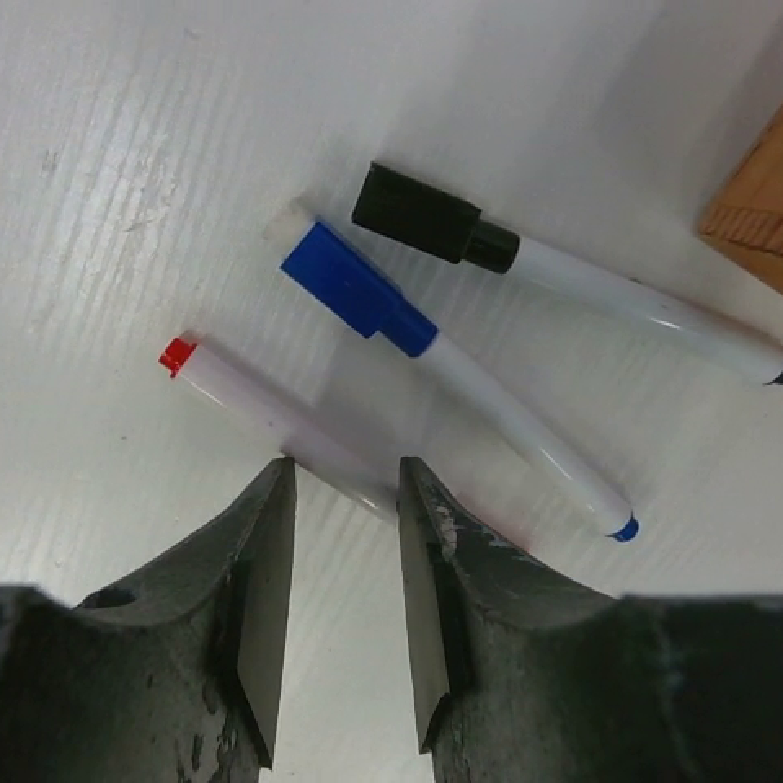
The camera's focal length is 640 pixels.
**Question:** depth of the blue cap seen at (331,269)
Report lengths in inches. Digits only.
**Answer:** 4.9

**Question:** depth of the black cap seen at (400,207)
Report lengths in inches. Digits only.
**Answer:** 4.8

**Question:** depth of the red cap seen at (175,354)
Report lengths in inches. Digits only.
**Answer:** 5.6

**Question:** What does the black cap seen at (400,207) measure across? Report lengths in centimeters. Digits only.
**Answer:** 1.2

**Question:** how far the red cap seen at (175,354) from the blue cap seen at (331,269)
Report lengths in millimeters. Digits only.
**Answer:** 42

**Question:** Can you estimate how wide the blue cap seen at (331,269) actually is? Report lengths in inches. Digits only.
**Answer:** 0.5

